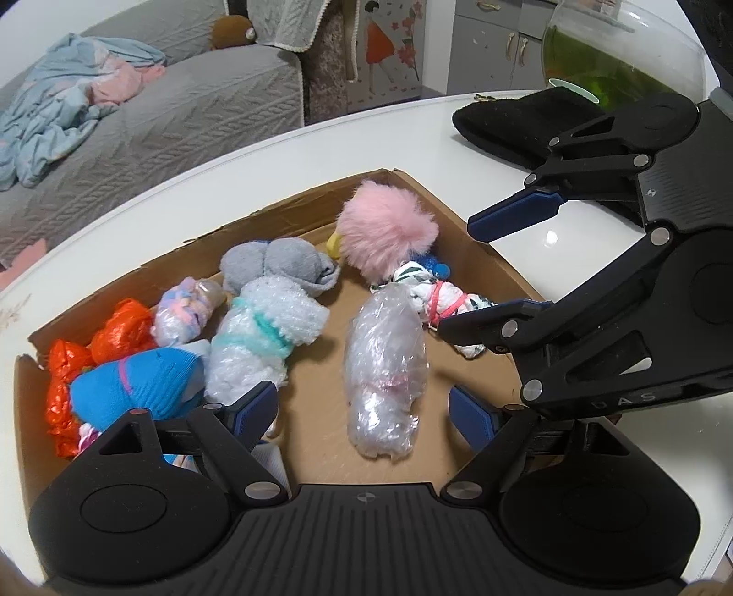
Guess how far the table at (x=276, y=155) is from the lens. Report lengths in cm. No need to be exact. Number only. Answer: 34
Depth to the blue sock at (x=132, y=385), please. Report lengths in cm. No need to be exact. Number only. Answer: 14
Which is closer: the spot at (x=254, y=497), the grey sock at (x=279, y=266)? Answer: spot at (x=254, y=497)
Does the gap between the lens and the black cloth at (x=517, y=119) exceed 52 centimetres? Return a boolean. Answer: False
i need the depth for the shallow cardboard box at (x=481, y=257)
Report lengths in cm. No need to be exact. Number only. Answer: 19
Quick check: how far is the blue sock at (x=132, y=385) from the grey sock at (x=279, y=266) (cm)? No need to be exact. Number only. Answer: 11
